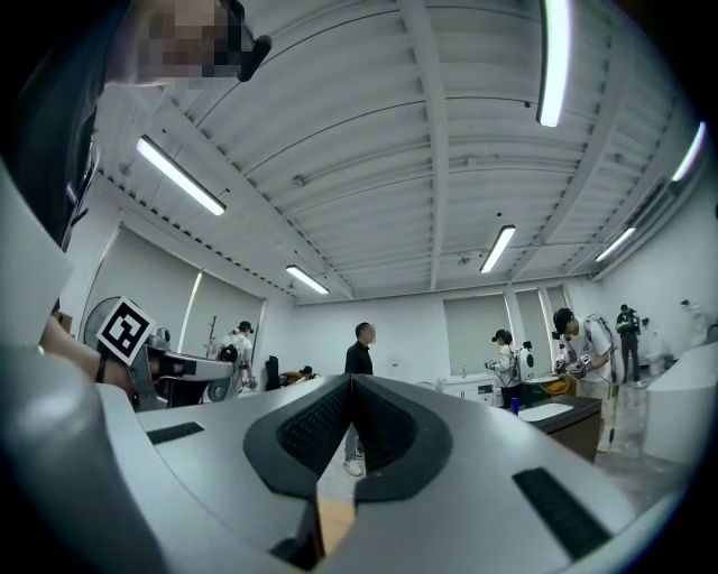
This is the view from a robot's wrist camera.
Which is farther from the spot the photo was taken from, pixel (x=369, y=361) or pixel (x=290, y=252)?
That would be pixel (x=290, y=252).
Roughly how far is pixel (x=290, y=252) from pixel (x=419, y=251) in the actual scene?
The distance is about 6.9 feet.
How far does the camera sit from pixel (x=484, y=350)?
It's 9.6 feet away.
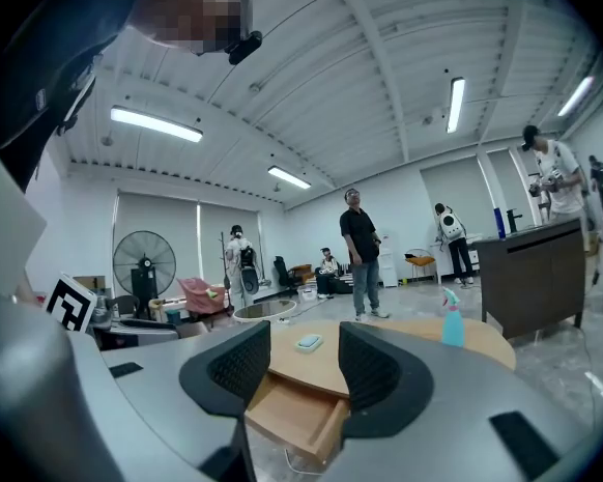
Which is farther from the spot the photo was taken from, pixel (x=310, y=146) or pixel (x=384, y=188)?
That would be pixel (x=384, y=188).
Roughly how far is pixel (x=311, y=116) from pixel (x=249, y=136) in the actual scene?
The distance is about 3.0 feet.
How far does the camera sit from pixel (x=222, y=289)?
It's 8.7 feet away.
